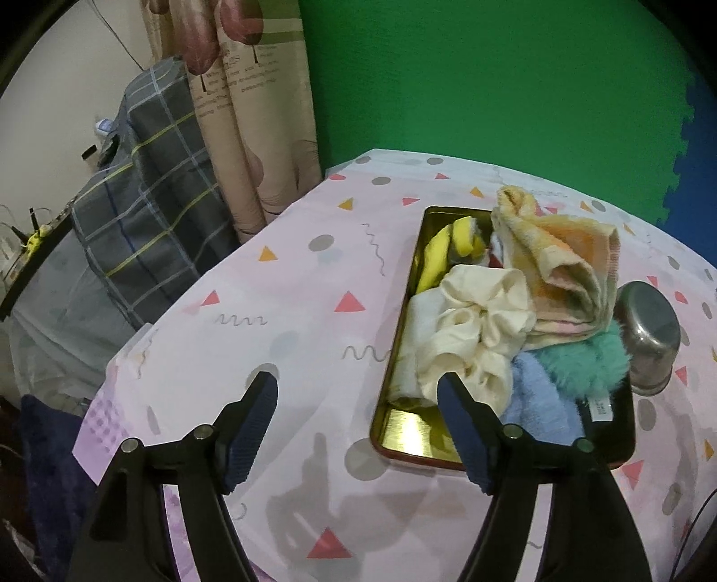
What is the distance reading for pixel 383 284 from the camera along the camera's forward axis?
26.5 centimetres

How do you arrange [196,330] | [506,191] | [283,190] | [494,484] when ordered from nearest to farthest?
1. [494,484]
2. [506,191]
3. [196,330]
4. [283,190]

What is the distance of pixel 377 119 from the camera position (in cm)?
48.3

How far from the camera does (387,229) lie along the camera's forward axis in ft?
1.05

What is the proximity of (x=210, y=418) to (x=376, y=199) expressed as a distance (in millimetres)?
342

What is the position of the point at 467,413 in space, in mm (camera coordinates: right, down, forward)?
(37, 37, 83)

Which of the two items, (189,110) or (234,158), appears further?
(189,110)

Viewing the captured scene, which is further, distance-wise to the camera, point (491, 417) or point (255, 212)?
point (255, 212)

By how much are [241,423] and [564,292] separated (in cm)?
17.2

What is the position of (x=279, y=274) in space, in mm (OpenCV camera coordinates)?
(-87, -33, 300)

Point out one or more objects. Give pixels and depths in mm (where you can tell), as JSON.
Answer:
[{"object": "gold tray", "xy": [412, 429], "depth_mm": 174}, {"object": "cream scrunchie", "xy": [475, 331], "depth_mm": 136}, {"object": "steel bowl", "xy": [649, 331]}, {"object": "teal pompom", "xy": [582, 362], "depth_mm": 122}, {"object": "orange towel", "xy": [569, 263], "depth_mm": 107}]

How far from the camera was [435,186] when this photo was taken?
1.251ft

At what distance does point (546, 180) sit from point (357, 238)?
35.9 centimetres

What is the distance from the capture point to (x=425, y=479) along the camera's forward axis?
0.15 metres

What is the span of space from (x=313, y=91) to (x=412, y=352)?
633mm

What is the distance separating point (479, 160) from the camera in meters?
0.43

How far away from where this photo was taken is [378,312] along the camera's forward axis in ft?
0.80

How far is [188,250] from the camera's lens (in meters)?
0.57
